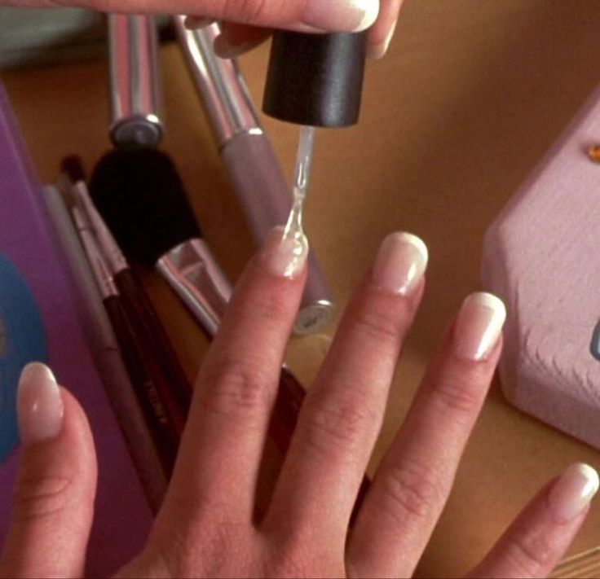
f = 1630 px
**Question:** Can you tell how far the lip brush at pixel [133, 299] is from the camera (centimeters)? No need to be exact. Tell me briefly.
**Answer:** That's 44 centimetres.

**Question:** Pick the farther one: the silver tube at pixel [250, 158] or the black bottle cap at pixel [315, 78]. Tell me briefly.
**Answer:** The silver tube is deeper.

**Question:** More than 5.5 centimetres wide: is that true of the black bottle cap at pixel [315, 78]? (Y/N)
**Answer:** N

